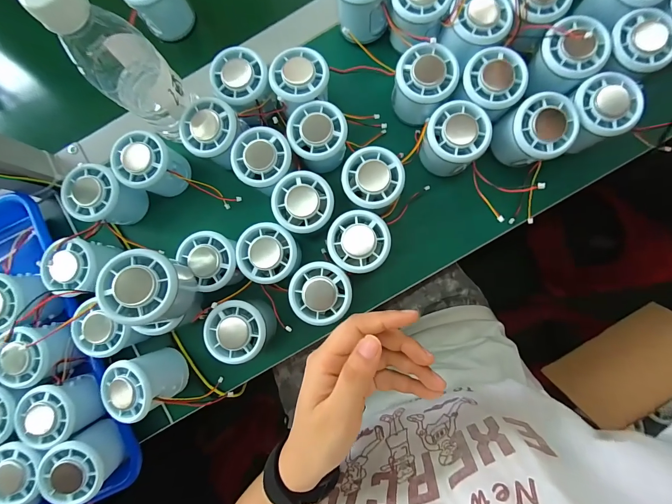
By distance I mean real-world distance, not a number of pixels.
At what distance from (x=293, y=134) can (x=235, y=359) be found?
221mm

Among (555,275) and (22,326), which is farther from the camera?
(555,275)

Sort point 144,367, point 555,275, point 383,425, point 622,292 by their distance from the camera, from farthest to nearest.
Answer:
point 555,275 > point 622,292 > point 383,425 > point 144,367

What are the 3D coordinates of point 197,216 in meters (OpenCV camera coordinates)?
(-0.160, -0.041, 0.370)

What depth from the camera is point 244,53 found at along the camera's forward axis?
1.044 feet

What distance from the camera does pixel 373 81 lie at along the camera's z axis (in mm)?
355

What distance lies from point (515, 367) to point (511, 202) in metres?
0.220

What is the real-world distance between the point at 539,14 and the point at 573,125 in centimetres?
10.9

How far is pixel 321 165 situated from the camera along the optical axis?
35.4 centimetres

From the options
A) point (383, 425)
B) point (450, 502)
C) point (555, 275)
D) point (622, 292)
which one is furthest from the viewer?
point (555, 275)

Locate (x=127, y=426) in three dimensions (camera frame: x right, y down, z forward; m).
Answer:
(-0.213, 0.178, 0.327)

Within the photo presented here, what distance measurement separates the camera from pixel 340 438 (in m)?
0.208

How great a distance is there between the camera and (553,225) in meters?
0.831

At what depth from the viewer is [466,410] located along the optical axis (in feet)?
1.021

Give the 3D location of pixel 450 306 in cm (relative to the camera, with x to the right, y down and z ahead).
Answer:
(17.1, 8.1, 47.7)

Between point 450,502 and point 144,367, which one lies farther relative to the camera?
point 144,367

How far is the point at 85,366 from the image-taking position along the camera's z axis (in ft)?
1.162

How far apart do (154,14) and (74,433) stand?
431mm

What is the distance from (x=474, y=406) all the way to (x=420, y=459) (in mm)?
76

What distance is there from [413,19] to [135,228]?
1.211ft

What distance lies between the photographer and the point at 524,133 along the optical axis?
0.958 ft

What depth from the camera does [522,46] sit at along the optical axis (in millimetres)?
344

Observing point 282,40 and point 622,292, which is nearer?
point 282,40
